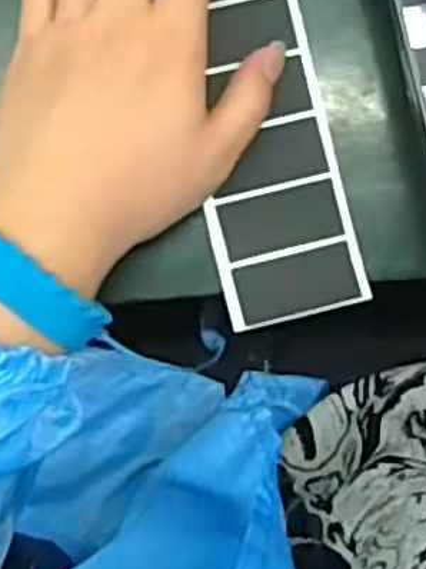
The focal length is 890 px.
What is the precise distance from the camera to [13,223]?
0.314 meters

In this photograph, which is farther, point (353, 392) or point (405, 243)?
point (353, 392)

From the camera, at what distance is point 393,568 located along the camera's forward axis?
30.9 centimetres

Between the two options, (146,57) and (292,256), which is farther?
(292,256)

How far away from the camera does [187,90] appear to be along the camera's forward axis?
0.330 metres

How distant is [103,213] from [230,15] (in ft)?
0.359

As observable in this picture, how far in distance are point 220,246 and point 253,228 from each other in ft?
0.052

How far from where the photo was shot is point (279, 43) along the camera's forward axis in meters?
0.358

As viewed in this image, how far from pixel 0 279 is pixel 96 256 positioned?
0.109 ft

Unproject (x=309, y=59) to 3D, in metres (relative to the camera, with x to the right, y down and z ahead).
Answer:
(0.041, -0.095, 0.366)

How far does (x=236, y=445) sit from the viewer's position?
0.375 meters

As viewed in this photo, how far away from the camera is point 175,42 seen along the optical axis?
32.7 centimetres

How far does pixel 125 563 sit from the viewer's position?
31.2 cm

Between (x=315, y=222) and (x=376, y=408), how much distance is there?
9.9cm

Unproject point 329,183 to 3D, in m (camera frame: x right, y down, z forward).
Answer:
(0.049, -0.042, 0.369)

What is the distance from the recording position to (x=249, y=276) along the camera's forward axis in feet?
1.210

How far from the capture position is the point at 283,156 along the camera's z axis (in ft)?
1.212

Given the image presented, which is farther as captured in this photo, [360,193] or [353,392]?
[353,392]

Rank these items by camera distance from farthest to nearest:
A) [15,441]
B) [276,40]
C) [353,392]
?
1. [353,392]
2. [276,40]
3. [15,441]

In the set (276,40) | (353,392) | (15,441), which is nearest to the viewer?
(15,441)

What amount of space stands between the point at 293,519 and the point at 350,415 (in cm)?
7.0

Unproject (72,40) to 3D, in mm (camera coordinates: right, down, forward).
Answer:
(-54, -93, 335)

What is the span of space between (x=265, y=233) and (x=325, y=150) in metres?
0.043
